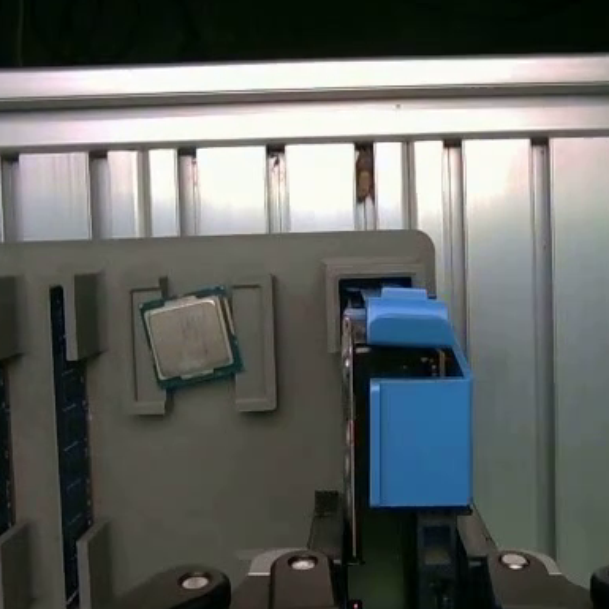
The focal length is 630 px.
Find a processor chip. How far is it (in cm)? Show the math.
Pixel: (192, 336)
Opposite edges: (182, 296), (200, 379)
Size in the image = sqrt((200 - 182)**2 + (379 - 296)**2) = 85 px
Real size ~ 3.6 cm
Distance from the camera = focal length * real size / size in the image = 630 * 3.6 / 85 = 26.7 cm
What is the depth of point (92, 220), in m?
0.280
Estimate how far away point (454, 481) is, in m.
0.125
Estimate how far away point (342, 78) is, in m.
0.279
